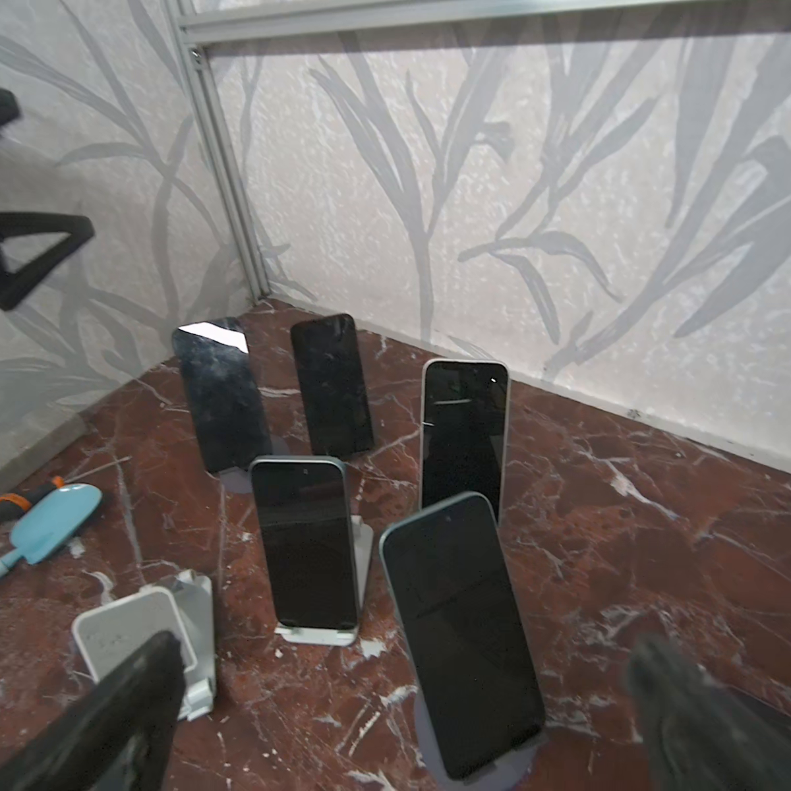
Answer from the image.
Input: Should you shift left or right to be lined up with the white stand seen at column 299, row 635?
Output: left
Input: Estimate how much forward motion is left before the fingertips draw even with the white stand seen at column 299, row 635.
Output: 18.8 centimeters
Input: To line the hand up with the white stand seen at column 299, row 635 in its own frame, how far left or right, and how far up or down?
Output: 8.0 centimeters to the left and 24.5 centimeters down
